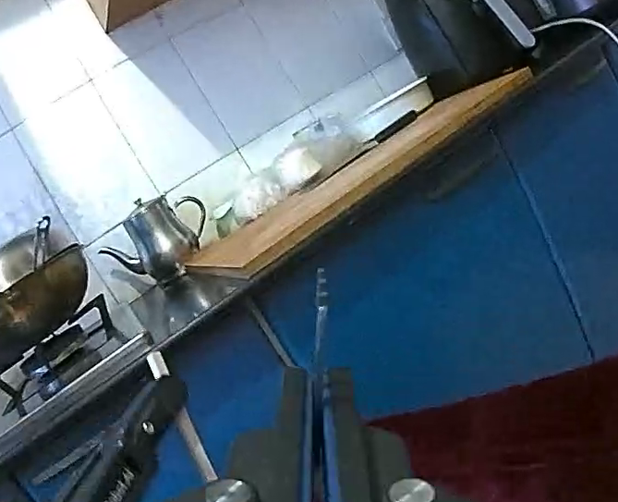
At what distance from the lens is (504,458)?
43.6cm

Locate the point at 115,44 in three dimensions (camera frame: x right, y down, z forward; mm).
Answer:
(-419, -445, 1121)

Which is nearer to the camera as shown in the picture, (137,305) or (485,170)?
(485,170)

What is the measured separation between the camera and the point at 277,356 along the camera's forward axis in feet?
2.354

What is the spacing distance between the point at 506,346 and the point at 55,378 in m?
0.686

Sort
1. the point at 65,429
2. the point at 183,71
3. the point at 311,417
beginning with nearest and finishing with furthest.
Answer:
the point at 311,417 < the point at 65,429 < the point at 183,71

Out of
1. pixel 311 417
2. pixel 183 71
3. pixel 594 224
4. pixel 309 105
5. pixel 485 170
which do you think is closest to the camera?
pixel 311 417

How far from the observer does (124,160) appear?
3.704 feet

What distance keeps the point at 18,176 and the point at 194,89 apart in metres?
0.422

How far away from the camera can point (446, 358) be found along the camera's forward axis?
0.812 metres

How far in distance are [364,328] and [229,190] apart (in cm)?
56.3

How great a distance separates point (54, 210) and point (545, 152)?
94.4 cm

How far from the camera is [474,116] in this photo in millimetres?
815

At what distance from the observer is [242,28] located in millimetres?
1222

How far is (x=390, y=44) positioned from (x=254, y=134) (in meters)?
0.438

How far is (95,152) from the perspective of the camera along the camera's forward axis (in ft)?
3.633

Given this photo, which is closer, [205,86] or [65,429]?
[65,429]

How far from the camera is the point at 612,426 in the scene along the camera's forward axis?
1.272ft

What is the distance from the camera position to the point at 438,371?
31.78 inches

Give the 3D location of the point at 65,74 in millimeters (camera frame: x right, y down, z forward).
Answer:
(-518, -372, 1082)

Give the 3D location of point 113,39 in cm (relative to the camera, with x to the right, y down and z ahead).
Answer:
(-42.6, -45.7, 111.8)

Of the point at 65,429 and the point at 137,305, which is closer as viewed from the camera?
the point at 65,429

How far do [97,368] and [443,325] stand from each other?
484mm
